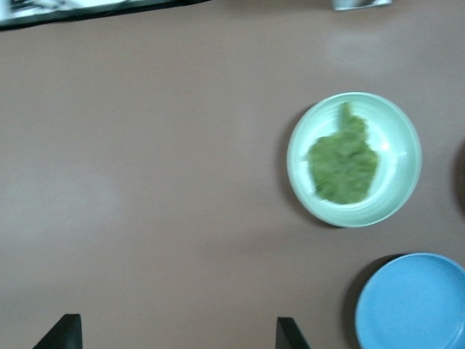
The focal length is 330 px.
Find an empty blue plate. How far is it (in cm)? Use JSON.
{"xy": [415, 314], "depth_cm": 51.4}
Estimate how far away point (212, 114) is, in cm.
49.8
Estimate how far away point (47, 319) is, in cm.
50.2
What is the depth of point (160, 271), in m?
0.506
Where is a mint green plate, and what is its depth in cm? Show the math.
Position in the image: (398, 182)
Edge pixels: (286, 159), (421, 159)
Size in the image = 421 - 286 = 135 px
True size ≈ 20.0 cm
Depth = focal length · true size / size in the image = 330 · 20.0 / 135 = 48.9 cm
